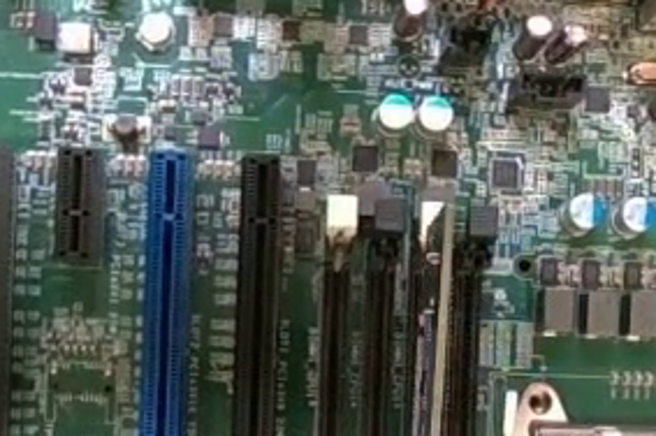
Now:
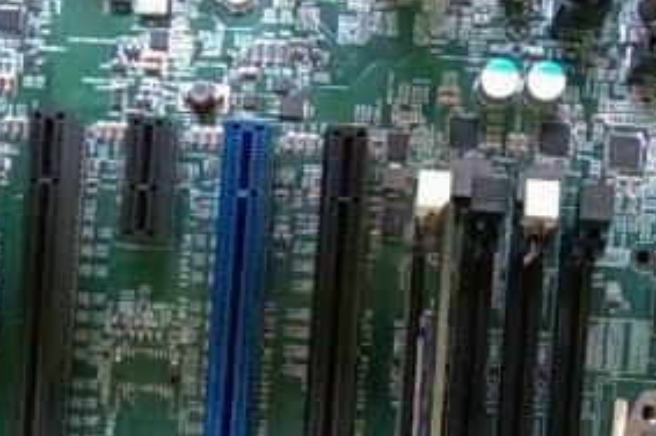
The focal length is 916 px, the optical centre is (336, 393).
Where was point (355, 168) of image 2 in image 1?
[271, 192]
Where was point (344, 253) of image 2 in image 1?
[263, 269]
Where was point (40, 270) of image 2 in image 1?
out of view
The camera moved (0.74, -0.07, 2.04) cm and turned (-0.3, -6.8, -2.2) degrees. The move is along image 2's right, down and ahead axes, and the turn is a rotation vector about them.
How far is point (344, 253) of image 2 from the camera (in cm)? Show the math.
In image 1: (263, 269)
Lens distortion: small
Without the rotation = (263, 269) rotated by (0.3, 6.8, 2.2) degrees = (377, 264)
Parallax in x = 377 - 344 = 33 px
Pixels from centre = 377 - 336 = 41 px
Depth = (focal length * move right - pixels from centre * move ahead) / parallax = (916 * 0.74 - 41 * 2.04) / 33 = (677.84 - 83.64) / 33 = 594.2 / 33 = 18.0 cm
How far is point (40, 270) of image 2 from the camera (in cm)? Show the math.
In image 1: out of view, so can't triangulate
Depth by eye ~ 19.0 cm
